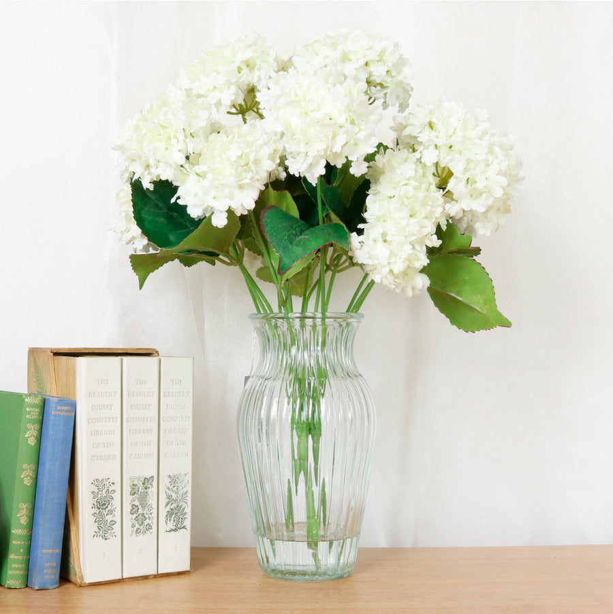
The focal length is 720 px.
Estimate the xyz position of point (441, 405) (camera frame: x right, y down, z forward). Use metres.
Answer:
(0.20, 0.15, 1.06)

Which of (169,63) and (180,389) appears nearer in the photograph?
(180,389)

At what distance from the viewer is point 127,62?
1042mm

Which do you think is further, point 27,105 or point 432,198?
point 27,105

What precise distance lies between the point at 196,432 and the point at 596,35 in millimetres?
850

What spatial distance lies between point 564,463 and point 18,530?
759 mm

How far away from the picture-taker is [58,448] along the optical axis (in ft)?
2.57

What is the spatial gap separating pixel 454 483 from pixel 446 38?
2.18ft

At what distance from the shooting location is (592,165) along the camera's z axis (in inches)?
43.2

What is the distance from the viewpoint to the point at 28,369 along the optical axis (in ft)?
2.98

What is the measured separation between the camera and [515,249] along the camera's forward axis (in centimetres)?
108

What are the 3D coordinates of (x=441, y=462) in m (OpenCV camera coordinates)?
(0.20, 0.23, 1.06)

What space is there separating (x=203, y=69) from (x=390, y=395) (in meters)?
0.53

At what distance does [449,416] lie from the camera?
3.49 ft

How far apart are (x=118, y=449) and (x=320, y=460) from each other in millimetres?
228

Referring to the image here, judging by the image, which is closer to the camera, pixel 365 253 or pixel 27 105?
pixel 365 253

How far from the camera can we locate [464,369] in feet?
3.51

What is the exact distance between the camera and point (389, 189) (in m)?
0.77

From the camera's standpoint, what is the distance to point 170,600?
77cm

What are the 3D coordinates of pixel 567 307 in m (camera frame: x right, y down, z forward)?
(0.40, 0.00, 1.09)

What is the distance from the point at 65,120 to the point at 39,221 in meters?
0.15
